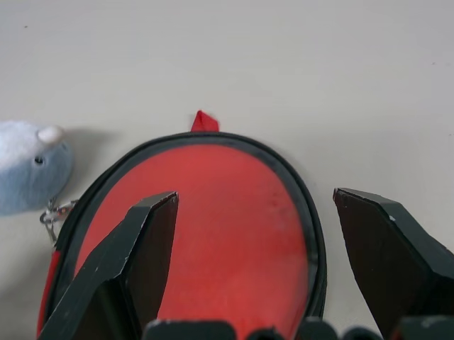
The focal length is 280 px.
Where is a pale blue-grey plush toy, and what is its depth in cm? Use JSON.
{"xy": [37, 161], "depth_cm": 19.5}
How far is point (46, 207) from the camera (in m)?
0.22
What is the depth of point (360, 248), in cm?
8.5
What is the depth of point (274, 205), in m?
0.19
